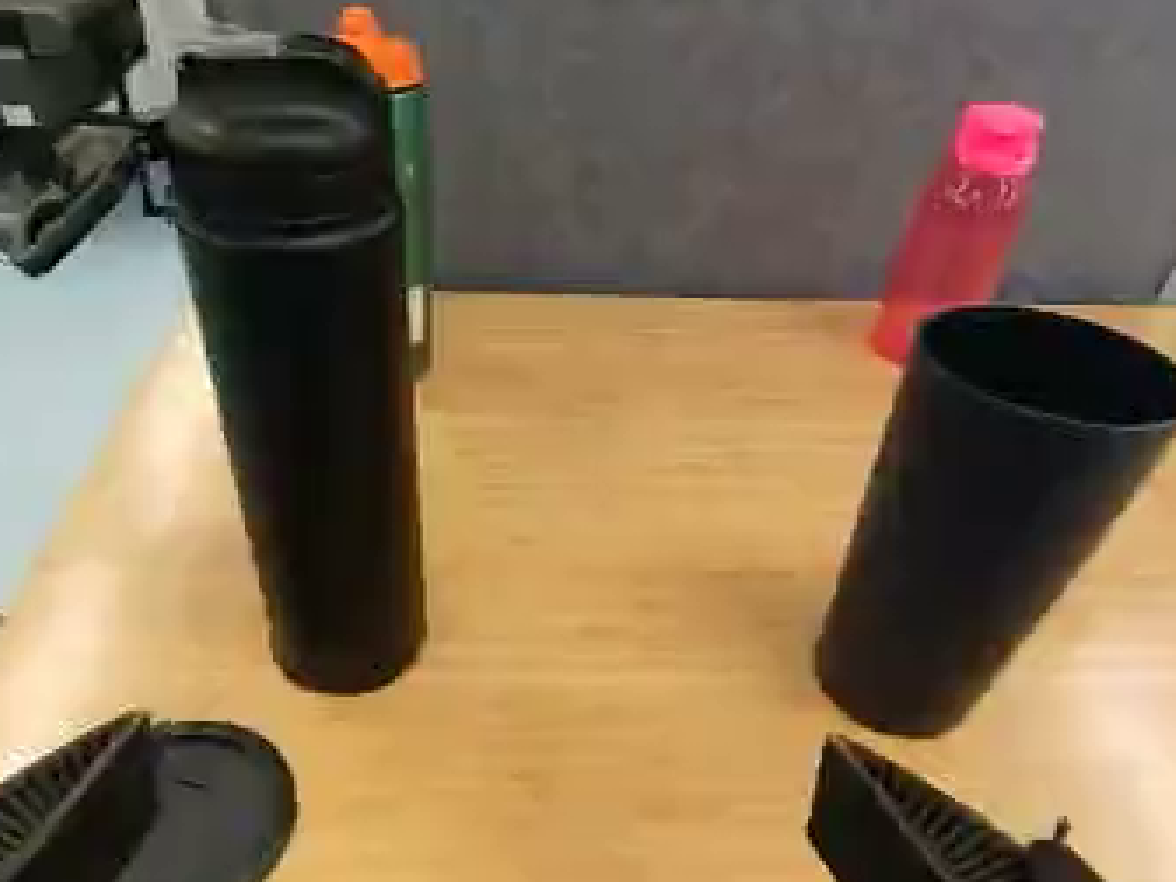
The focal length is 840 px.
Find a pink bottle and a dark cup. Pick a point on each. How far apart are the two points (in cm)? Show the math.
Pink bottle: pixel (967, 215), depth ≈ 54.9 cm
Dark cup: pixel (1030, 425), depth ≈ 25.9 cm
Difference across the image ≈ 23.7 cm
Depth difference = 54.9 − 25.9 = 29.0 cm
Total distance = √(difference across the image² + depth difference²) = √(23.7² + 29.0²) = 37.5 cm
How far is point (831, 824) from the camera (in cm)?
17.4
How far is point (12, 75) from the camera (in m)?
2.15
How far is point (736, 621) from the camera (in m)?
0.42
